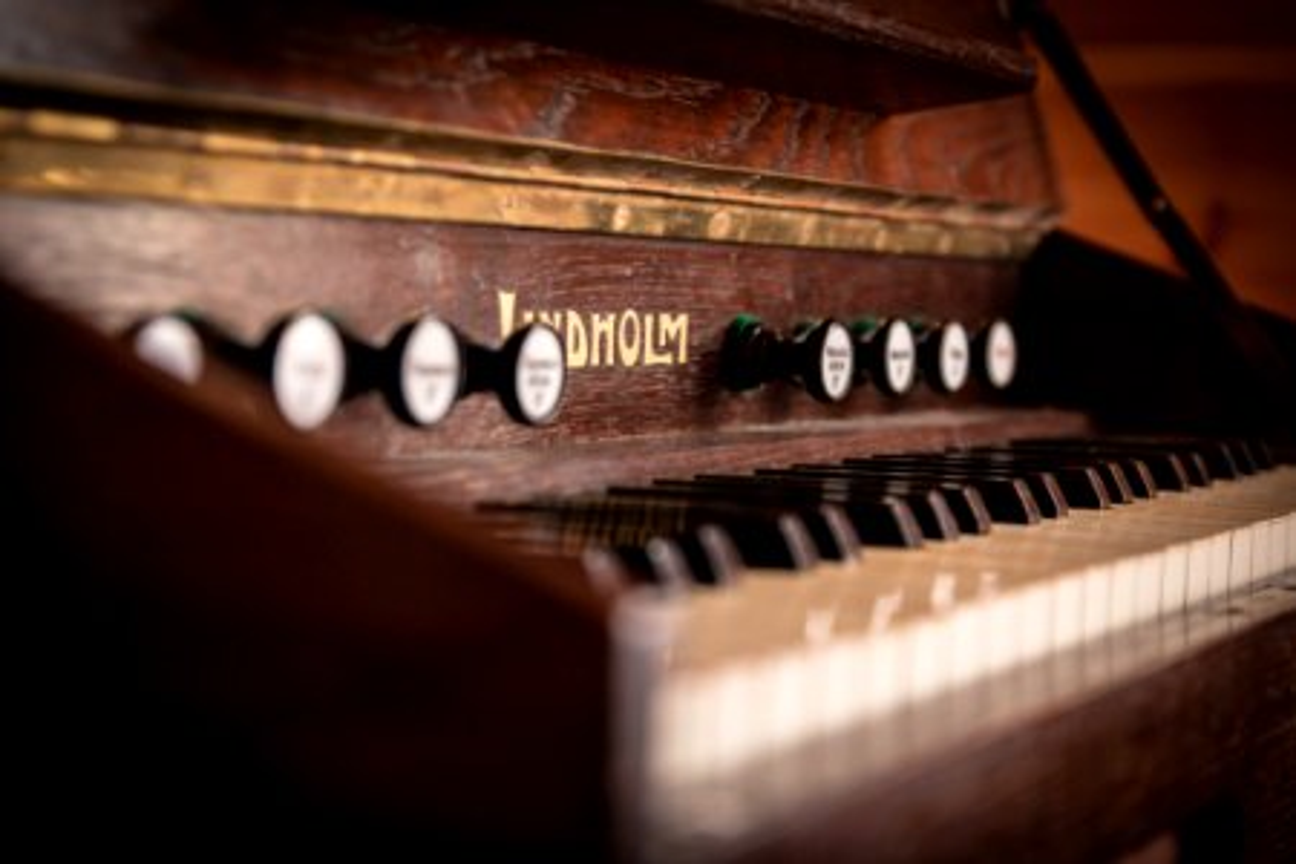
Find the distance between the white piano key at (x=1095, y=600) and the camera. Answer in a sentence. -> The white piano key at (x=1095, y=600) has a depth from the camera of 638 millimeters.
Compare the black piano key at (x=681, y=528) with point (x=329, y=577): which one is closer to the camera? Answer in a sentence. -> The nearer to the camera, of the black piano key at (x=681, y=528) and point (x=329, y=577), is point (x=329, y=577).
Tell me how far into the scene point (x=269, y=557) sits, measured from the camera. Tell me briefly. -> Point (x=269, y=557) appears at a camera distance of 508 millimeters.
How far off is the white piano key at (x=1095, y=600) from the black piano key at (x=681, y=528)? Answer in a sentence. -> The real-world distance between the black piano key at (x=681, y=528) and the white piano key at (x=1095, y=600) is approximately 110 millimeters.
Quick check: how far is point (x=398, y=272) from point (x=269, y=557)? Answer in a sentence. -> Taking depth into account, point (x=398, y=272) and point (x=269, y=557) are 199 millimeters apart.
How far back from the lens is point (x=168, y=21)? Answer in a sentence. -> The distance between the camera and point (x=168, y=21) comes out to 614 millimeters.
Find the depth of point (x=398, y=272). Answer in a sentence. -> Seen from the camera, point (x=398, y=272) lies at a depth of 694 millimeters.
